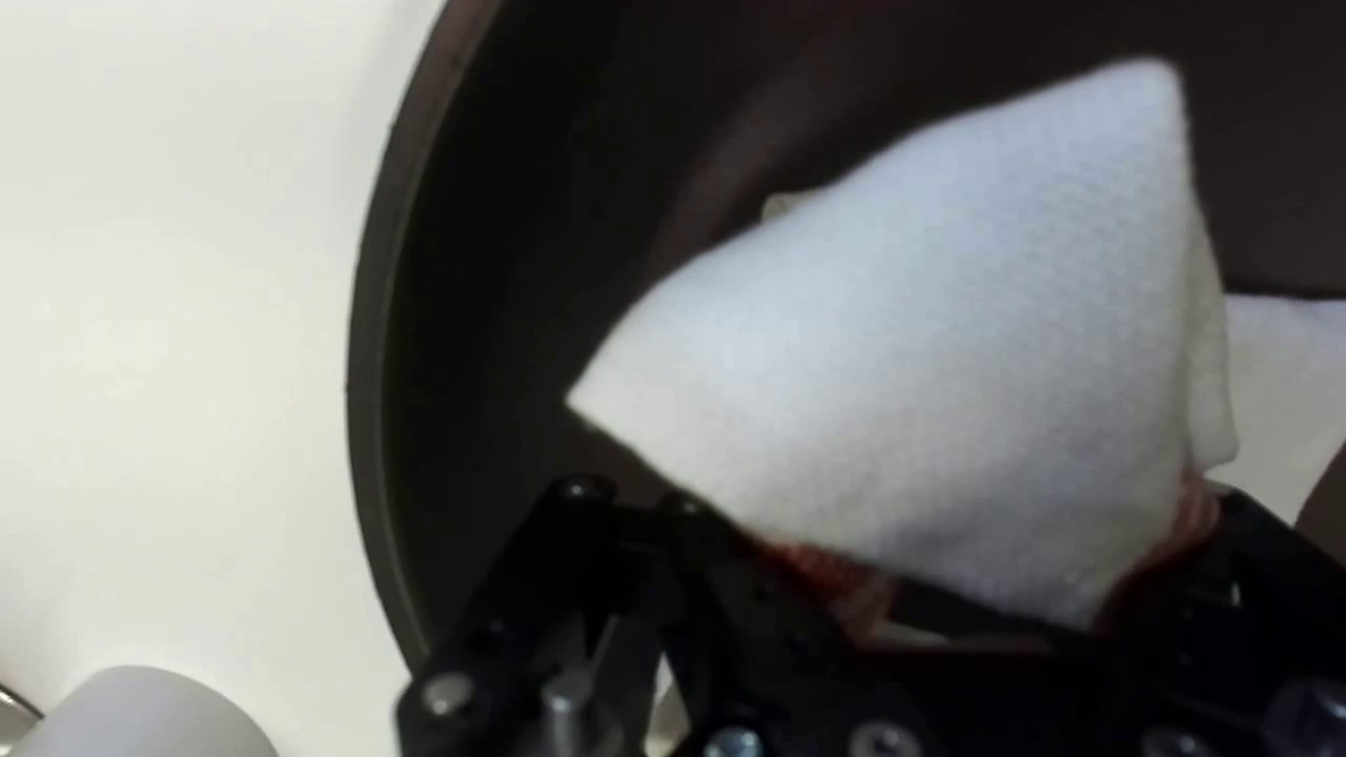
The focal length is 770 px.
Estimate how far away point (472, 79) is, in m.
0.129
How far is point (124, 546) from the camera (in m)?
0.246
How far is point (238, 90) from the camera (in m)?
0.175
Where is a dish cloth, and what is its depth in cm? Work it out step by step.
Position in the image: (946, 359)
Opposite edges: (794, 545), (1182, 93)
Size in pixels = √((1182 − 794)² + (545 − 93)²) = 596 px
Real size ≈ 8.5 cm
Distance = focal length × real size / size in pixels = 770 × 8.5 / 596 = 11.0 cm
